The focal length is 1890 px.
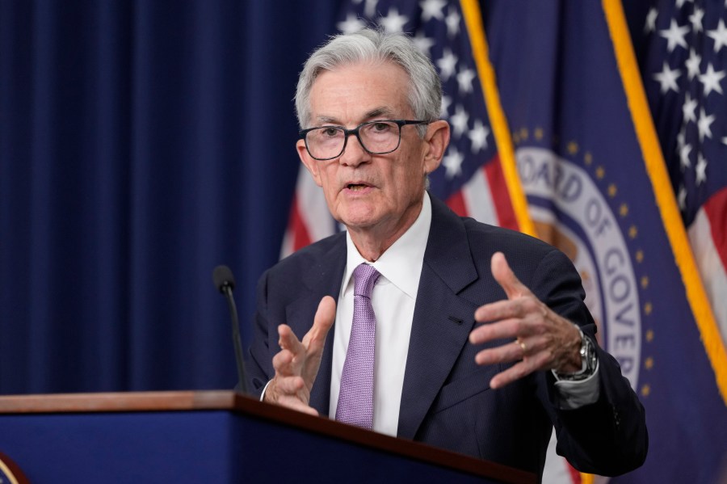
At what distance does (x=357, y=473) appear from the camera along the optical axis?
242cm

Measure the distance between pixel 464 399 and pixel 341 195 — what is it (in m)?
0.63

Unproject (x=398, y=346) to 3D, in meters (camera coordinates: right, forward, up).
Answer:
(0.07, 3.88, -0.21)

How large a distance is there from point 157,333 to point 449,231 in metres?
3.17

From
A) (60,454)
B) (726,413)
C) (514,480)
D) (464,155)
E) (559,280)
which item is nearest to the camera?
(60,454)

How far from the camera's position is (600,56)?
6.22 metres

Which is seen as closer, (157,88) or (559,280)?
(559,280)

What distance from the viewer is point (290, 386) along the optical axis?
2.99 metres

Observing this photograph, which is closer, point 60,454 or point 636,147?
point 60,454

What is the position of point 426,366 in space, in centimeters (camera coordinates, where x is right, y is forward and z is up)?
(12, 366, -24)

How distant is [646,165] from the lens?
19.6ft

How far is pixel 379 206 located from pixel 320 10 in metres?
3.24

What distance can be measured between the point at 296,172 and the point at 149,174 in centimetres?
56

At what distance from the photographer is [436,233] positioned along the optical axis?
13.7 ft

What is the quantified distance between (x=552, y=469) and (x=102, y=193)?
2.23 m

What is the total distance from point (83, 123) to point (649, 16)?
7.44ft

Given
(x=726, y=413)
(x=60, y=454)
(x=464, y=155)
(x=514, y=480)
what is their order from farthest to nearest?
(x=464, y=155) → (x=726, y=413) → (x=514, y=480) → (x=60, y=454)

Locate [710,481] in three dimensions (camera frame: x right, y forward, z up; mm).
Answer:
(1013, 5508, -700)

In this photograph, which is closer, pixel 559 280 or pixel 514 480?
pixel 514 480

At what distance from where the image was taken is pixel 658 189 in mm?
5945

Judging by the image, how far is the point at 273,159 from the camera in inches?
281

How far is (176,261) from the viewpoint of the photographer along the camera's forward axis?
7.25m

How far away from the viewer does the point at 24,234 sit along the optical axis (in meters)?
7.27
